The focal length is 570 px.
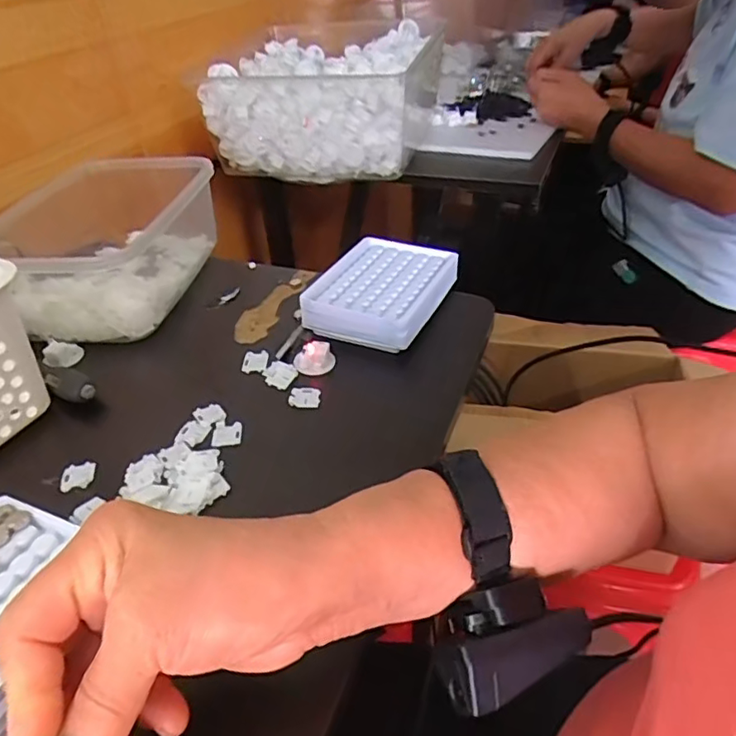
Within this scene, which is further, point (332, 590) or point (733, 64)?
point (733, 64)

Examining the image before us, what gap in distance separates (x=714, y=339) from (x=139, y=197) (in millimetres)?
908

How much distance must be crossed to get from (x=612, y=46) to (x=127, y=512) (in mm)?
1434

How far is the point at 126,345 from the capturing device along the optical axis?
0.511 meters

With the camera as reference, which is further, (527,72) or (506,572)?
(527,72)

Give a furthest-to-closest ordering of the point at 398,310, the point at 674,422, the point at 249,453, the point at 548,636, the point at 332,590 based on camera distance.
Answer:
the point at 398,310 → the point at 249,453 → the point at 674,422 → the point at 548,636 → the point at 332,590

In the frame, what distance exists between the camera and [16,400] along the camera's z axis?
0.409 m

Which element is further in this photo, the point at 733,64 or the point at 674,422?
the point at 733,64

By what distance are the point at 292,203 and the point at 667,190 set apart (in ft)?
2.612

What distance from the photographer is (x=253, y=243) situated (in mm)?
992

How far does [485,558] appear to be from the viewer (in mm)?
261

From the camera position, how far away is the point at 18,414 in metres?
0.414

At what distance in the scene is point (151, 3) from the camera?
0.687 metres

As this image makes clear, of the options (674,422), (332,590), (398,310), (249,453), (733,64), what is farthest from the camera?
(733,64)

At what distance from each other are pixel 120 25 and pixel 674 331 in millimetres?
892

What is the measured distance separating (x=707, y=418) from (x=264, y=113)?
0.630 m

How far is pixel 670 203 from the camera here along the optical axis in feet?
2.697

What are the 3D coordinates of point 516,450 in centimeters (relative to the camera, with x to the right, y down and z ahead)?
(7.8, 4.3, 30.0)

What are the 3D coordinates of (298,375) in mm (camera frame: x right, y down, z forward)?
(-55, 6, 455)

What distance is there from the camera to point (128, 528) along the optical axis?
0.703 ft

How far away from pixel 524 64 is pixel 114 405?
1.047 m

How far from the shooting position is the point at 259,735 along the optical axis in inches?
10.77

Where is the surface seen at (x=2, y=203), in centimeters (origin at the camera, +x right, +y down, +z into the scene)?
(-47.9, -21.5, 74.9)
